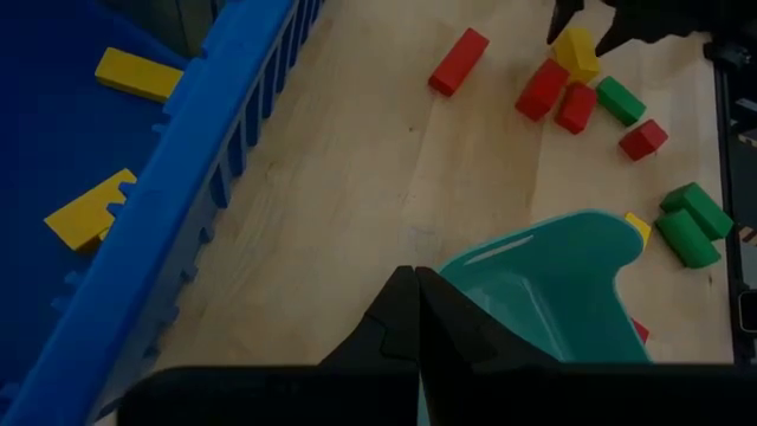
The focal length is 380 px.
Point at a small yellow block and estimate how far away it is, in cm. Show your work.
Pixel: (127, 72)
Opposite edges: (132, 93), (144, 58)
Size in pixels = sqrt((144 - 132)^2 + (93 - 58)^2) = 37 px
True size: about 3.2 cm
Depth = focal length * true size / size in pixels = 380 * 3.2 / 37 = 32.9 cm
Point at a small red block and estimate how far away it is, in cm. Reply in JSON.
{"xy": [645, 140], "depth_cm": 42.8}
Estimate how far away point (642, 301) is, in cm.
39.1
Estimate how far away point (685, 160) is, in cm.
47.2
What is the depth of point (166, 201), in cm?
12.2
